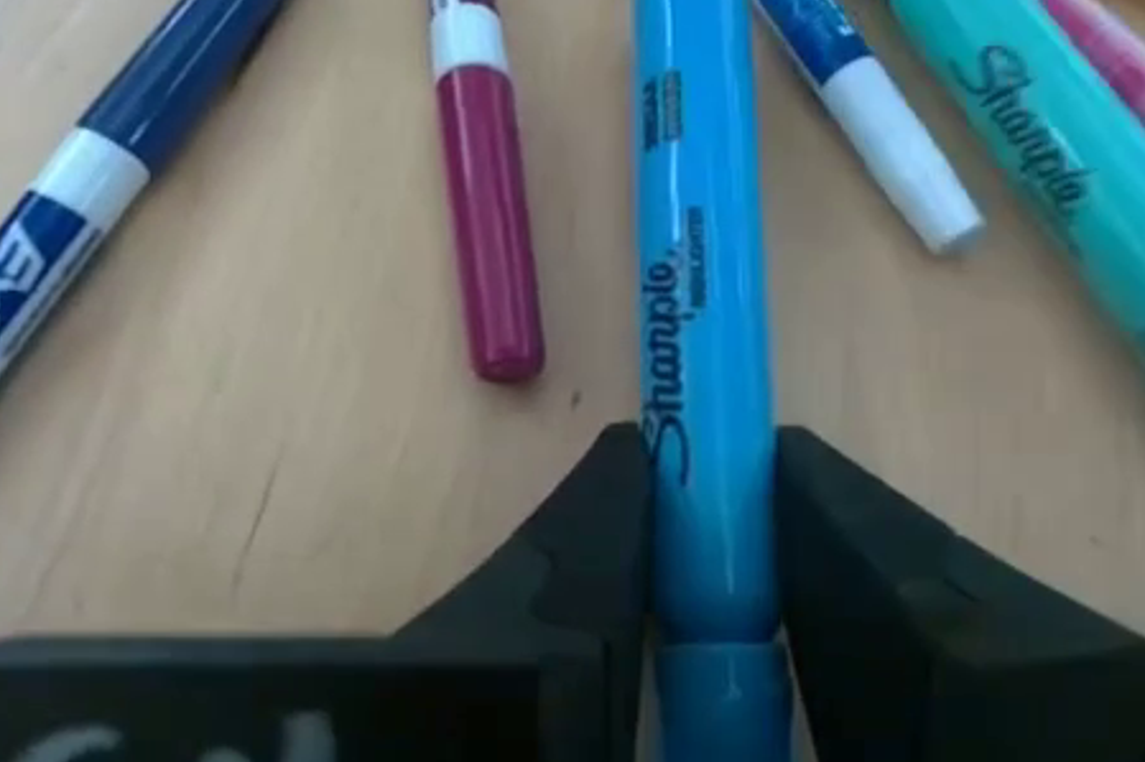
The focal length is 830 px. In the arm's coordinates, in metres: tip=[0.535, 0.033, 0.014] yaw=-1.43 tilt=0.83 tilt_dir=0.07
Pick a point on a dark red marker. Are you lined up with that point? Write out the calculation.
Dark red marker: pixel (473, 138)
Spot straight below the gripper: (695, 484)
Error right in the picture ~ -0.031 m
Error up in the picture ~ 0.045 m
Picture right, in the arm's axes = (cos(yaw), sin(yaw)) = (cos(-1.43), sin(-1.43)) = (0.140, -0.990)
Picture up, in the arm's axes = (-sin(yaw), cos(yaw)) = (0.990, 0.140)
Move = error right * picture right + error up * picture up = -0.031 * (0.140, -0.990) + 0.045 * (0.990, 0.140) = (0.040, 0.037) m
Goal = tip + move = (0.535, 0.033) + (0.040, 0.037) = (0.575, 0.070) m
Length of the move = sqrt(0.040**2 + 0.037**2) = 0.054 m
Lined up (within 0.02 m)? 0.054 >= 0.02, so no
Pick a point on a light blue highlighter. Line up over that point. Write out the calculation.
Light blue highlighter: pixel (707, 301)
Spot straight below the gripper: (695, 484)
Error right in the picture ~ -0.001 m
Error up in the picture ~ 0.016 m
Picture right, in the arm's axes = (cos(yaw), sin(yaw)) = (cos(-1.43), sin(-1.43)) = (0.140, -0.990)
Picture up, in the arm's axes = (-sin(yaw), cos(yaw)) = (0.990, 0.140)
Move = error right * picture right + error up * picture up = -0.001 * (0.140, -0.990) + 0.016 * (0.990, 0.140) = (0.016, 0.003) m
Goal = tip + move = (0.535, 0.033) + (0.016, 0.003) = (0.551, 0.036) m
Length of the move = sqrt(0.016**2 + 0.003**2) = 0.016 m
Already lined up (within 0.02 m)? 0.016 < 0.02, so yes
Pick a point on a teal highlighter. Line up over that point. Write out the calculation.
Teal highlighter: pixel (1105, 228)
Spot straight below the gripper: (695, 484)
Error right in the picture ~ 0.055 m
Error up in the picture ~ 0.032 m
Picture right, in the arm's axes = (cos(yaw), sin(yaw)) = (cos(-1.43), sin(-1.43)) = (0.140, -0.990)
Picture up, in the arm's axes = (-sin(yaw), cos(yaw)) = (0.990, 0.140)
Move = error right * picture right + error up * picture up = 0.055 * (0.140, -0.990) + 0.032 * (0.990, 0.140) = (0.039, -0.050) m
Goal = tip + move = (0.535, 0.033) + (0.039, -0.050) = (0.574, -0.017) m
Length of the move = sqrt(0.039**2 + (-0.050)**2) = 0.063 m
Already lined up (within 0.02 m)? 0.063 >= 0.02, so no
